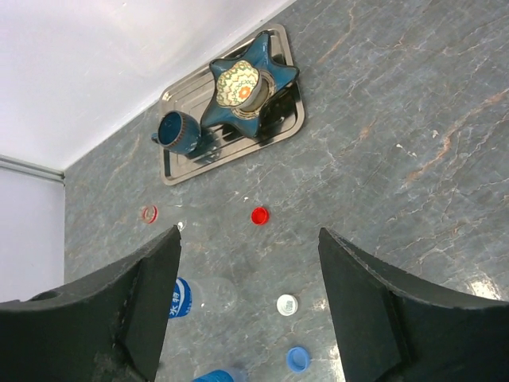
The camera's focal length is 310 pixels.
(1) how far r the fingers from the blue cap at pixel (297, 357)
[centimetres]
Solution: Around 38.5 centimeters
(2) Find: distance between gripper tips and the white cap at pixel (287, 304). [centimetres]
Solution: Around 37.1 centimeters
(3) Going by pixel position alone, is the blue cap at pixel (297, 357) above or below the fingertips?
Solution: Below
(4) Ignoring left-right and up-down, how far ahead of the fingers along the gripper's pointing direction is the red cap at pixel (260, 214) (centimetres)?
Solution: Around 24.0 centimeters
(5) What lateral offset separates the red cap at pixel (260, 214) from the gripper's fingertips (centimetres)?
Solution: Right by 1.6 centimeters
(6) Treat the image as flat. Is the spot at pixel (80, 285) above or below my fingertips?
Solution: Below
